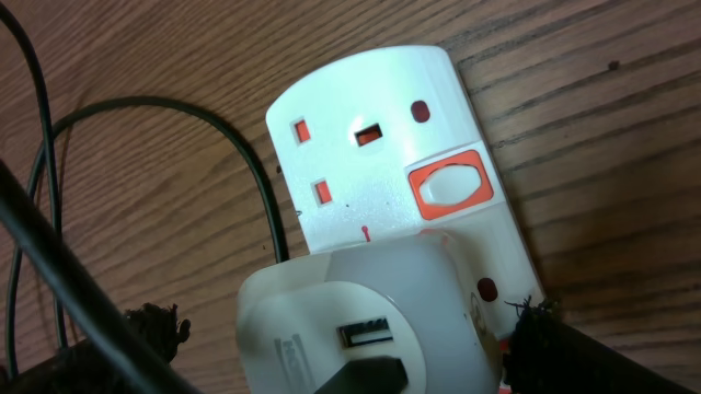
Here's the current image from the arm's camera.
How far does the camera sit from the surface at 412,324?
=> 0.07 m
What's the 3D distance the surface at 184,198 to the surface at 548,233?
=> 0.17 m
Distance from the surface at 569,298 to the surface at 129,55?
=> 0.24 m
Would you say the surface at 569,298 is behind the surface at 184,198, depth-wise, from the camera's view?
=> no
